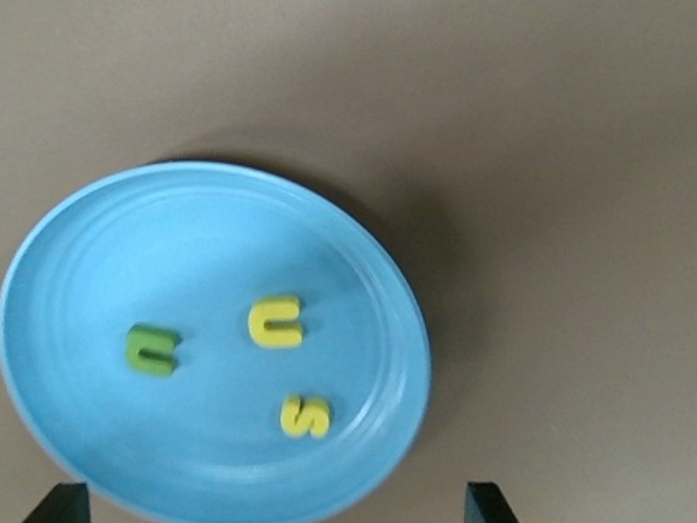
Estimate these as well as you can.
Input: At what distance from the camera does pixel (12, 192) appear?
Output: Seen from the camera, pixel (12, 192) lies at a depth of 28.0 cm.
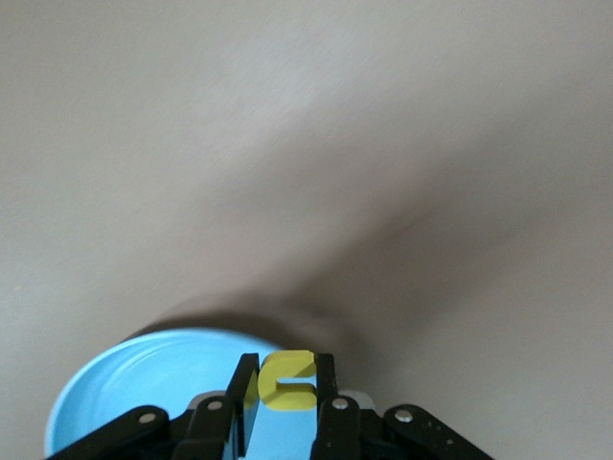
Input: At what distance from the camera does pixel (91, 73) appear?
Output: Seen from the camera, pixel (91, 73) lies at a depth of 19.3 cm.
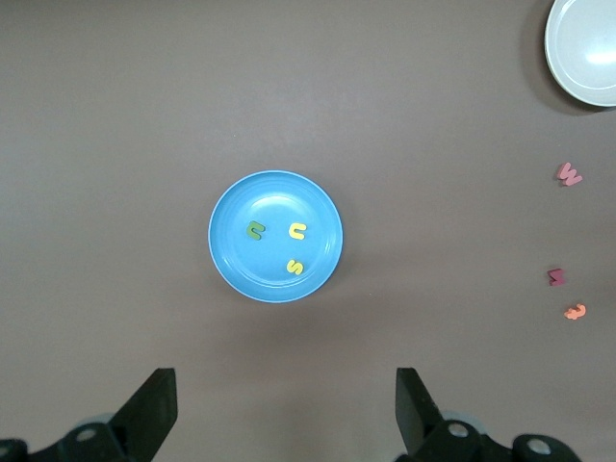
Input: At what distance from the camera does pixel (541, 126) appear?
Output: Seen from the camera, pixel (541, 126) lies at a depth of 55.5 cm.
